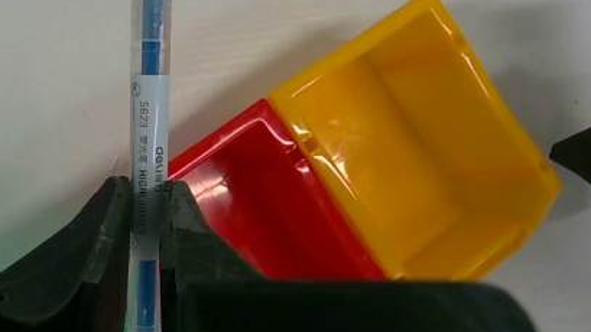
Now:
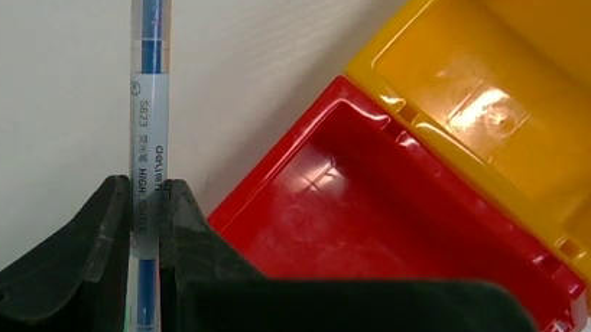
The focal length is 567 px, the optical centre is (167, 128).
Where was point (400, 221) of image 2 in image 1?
[273, 239]
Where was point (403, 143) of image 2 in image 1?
[301, 169]
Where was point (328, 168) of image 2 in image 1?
[223, 179]
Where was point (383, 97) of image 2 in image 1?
[295, 126]
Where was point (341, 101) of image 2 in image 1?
[260, 121]
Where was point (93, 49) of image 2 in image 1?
[36, 16]
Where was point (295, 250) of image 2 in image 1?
hidden
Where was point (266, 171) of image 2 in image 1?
[183, 165]
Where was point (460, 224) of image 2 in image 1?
[326, 249]
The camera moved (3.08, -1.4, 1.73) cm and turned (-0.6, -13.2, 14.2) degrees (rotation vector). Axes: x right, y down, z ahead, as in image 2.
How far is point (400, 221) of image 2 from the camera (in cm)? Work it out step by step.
In image 1: (273, 239)
Lens distortion: small
Corrected for the turn = (273, 239) rotated by (0.6, 13.2, -14.2) degrees = (441, 193)
Parallax in x = 441 - 400 = 41 px
Pixels from centre = 441 - 167 = 274 px
Depth = (focal length * move right - pixels from centre * move ahead) / parallax = (567 * 3.08 - 274 * 1.73) / 41 = (1746.36 - 474.02) / 41 = 1272.34 / 41 = 31.0 cm
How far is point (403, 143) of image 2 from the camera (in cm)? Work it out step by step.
In image 1: (301, 169)
Lens distortion: small
Corrected for the turn = (301, 169) rotated by (0.6, 13.2, -14.2) degrees = (454, 112)
Parallax in x = 454 - 403 = 51 px
Pixels from centre = 454 - 167 = 287 px
Depth = (focal length * move right - pixels from centre * move ahead) / parallax = (567 * 3.08 - 287 * 1.73) / 51 = (1746.36 - 496.51) / 51 = 1249.85 / 51 = 24.5 cm
